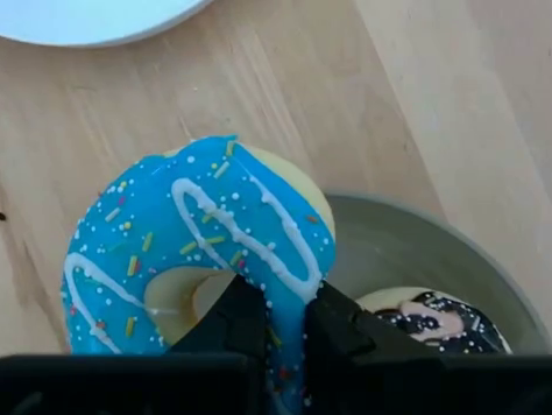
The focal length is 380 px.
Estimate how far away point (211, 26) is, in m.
0.17
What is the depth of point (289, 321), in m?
0.08
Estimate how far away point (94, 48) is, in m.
0.18
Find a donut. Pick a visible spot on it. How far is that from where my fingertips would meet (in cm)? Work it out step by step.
Where the fingertips would meet: at (274, 275), depth: about 10.9 cm
Donut: at (213, 209), depth: about 8.3 cm
Forward = object depth - fingertip depth = 8.3 - 10.9 = -2.6 cm
Right of the fingertips: about -1.6 cm
Down from the fingertips: about -1.9 cm
Distance = sqrt(forward^2 + right^2 + down^2) = sqrt((-2.6)^2 + (-1.6)^2 + (-1.9)^2) = 3.6 cm
